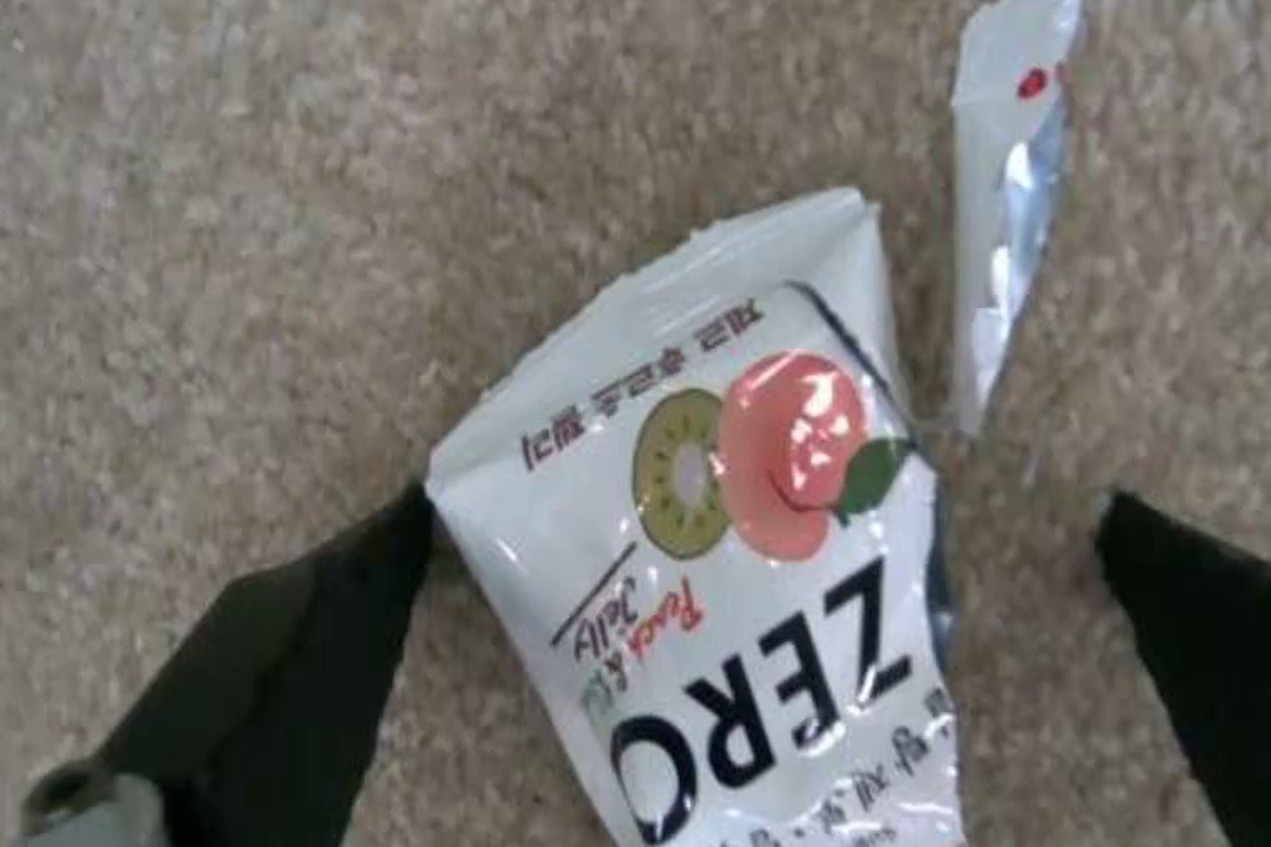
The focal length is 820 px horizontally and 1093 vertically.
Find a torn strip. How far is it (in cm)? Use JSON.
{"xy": [1010, 186], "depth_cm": 10.7}
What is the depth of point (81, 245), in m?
0.13
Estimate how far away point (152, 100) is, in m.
0.12
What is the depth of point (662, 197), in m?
0.12
